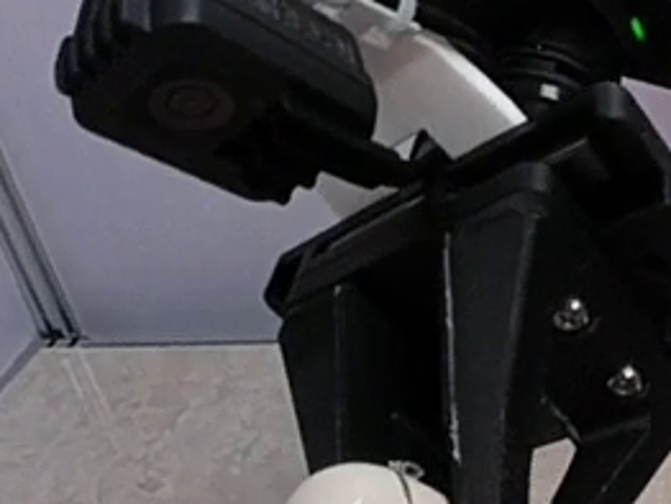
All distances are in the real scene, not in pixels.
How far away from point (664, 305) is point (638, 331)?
0.037 ft

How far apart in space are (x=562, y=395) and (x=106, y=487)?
1.779 ft

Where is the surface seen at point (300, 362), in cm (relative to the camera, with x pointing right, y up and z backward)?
(-0.7, -2.3, -18.8)

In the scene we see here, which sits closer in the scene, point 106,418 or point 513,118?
point 513,118

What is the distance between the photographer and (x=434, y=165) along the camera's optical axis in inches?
7.77

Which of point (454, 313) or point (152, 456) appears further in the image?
point (152, 456)

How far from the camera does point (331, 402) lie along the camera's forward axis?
0.584ft

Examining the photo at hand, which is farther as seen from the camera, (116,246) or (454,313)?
(116,246)

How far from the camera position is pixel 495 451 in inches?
5.69

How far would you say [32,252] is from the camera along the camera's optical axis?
2.961ft

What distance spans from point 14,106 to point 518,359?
770mm

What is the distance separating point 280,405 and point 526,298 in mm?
556

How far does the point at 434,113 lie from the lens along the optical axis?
0.192 m

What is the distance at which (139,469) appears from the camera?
25.89 inches

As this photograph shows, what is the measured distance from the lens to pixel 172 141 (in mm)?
165

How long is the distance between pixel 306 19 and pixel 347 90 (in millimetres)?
15

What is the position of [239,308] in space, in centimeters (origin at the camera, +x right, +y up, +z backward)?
(-9.1, -5.3, -85.8)

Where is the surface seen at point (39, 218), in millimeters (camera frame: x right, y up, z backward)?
(-300, 36, -887)

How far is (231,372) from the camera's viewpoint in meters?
0.745

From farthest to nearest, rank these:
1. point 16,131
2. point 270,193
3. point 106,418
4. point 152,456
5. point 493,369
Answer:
1. point 16,131
2. point 106,418
3. point 152,456
4. point 270,193
5. point 493,369

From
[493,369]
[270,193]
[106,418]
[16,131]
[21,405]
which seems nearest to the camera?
[493,369]

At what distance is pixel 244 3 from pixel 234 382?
0.608m

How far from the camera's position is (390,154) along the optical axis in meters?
0.188
